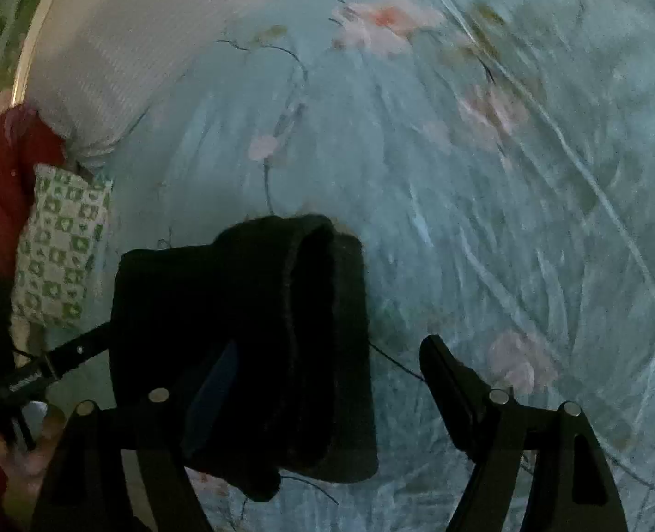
[request] If I'm looking through this camera, how far away is point (484, 79), in m?
[reply] About 0.133m.
[request] Which is further off, point (495, 319) or point (236, 76)?
[reply] Point (236, 76).
[request] Give me the depth of point (486, 284). In m, please.
[reply] About 0.113m.
[request] Any idea how far point (486, 284) is from point (495, 319), in m?
[reply] About 0.017m.
[request] Say the depth of point (294, 167). In m, please.
[reply] About 0.192m.
[request] What distance separates point (267, 24) from the camera, in m?
[reply] About 0.237m.
[request] how far apart point (273, 64) and point (294, 167)
In m, please.
[reply] About 0.143m.
